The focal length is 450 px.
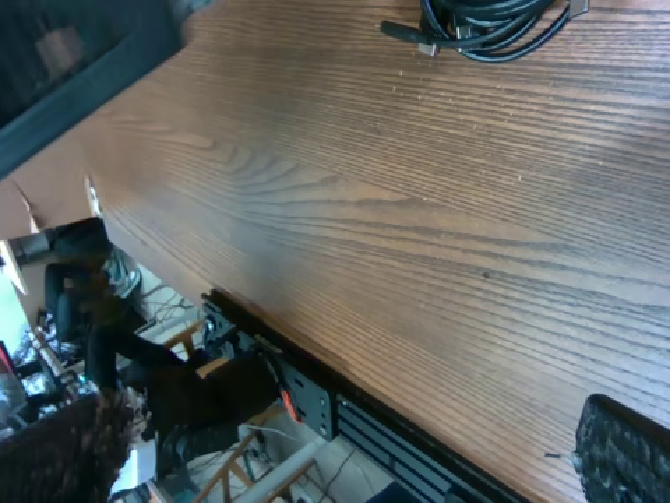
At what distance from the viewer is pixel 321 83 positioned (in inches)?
13.04

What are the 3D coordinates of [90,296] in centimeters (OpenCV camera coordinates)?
(-204.9, 38.1, 390.5)

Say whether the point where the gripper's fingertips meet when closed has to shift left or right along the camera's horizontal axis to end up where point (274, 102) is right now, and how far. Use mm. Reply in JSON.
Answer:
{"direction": "left", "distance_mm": 55}

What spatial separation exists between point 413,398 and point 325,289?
0.122 metres

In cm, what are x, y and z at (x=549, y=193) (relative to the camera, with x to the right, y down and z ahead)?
(11.4, -3.1, 23.4)

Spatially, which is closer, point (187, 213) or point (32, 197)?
point (187, 213)

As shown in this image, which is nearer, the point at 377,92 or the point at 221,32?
the point at 377,92

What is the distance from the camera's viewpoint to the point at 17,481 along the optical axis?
6.9 centimetres

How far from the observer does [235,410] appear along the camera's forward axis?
0.448 metres

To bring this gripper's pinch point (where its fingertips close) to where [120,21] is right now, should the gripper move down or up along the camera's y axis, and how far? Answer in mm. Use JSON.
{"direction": "up", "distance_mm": 94}

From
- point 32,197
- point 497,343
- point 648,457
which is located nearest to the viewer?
point 648,457

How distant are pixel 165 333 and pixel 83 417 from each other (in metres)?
3.550

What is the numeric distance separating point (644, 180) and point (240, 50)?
1.060ft

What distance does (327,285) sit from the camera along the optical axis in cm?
41.5

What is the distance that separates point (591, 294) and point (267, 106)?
0.944ft

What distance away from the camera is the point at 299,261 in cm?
43.4

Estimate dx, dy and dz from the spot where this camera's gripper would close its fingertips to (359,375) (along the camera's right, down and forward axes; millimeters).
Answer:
(19, 82, 331)

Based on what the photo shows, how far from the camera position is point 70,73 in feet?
0.402

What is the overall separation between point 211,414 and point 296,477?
2.056m

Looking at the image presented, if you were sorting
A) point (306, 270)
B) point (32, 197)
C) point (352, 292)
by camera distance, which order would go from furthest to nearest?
point (32, 197)
point (306, 270)
point (352, 292)

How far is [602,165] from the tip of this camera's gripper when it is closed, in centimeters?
18.6

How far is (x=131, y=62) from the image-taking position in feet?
0.409

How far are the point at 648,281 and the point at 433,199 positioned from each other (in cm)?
13.0

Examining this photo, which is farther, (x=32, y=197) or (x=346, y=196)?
(x=32, y=197)

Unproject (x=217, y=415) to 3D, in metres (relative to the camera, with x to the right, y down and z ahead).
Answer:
(-0.109, 0.152, 0.427)

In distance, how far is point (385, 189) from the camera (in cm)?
32.0

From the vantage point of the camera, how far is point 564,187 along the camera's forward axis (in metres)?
0.227
